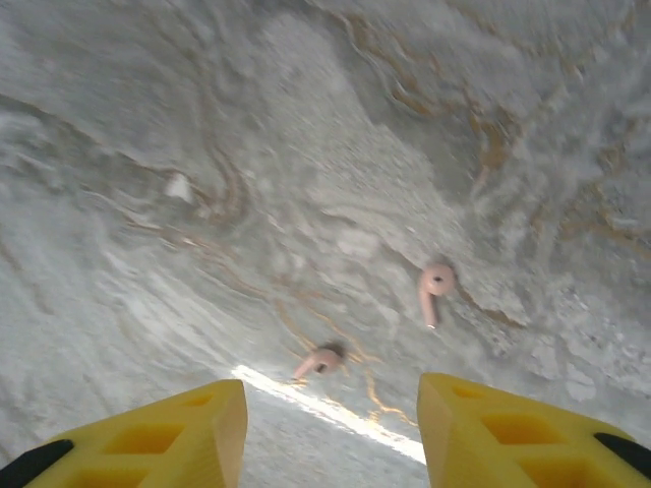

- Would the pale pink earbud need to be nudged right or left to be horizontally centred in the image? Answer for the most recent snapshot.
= left
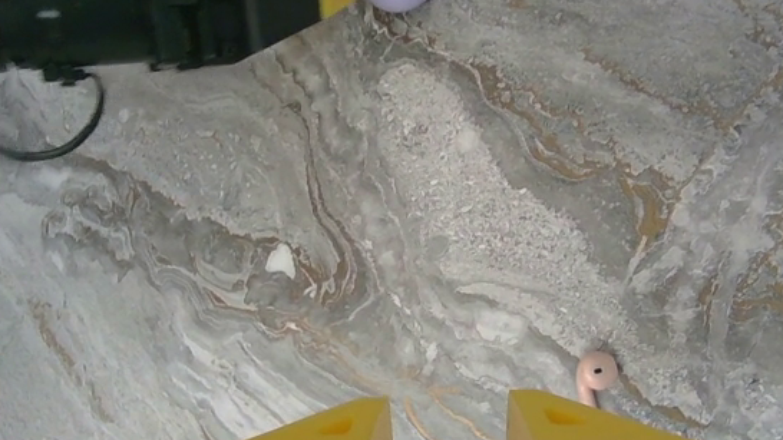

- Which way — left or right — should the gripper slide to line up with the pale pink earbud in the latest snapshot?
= right
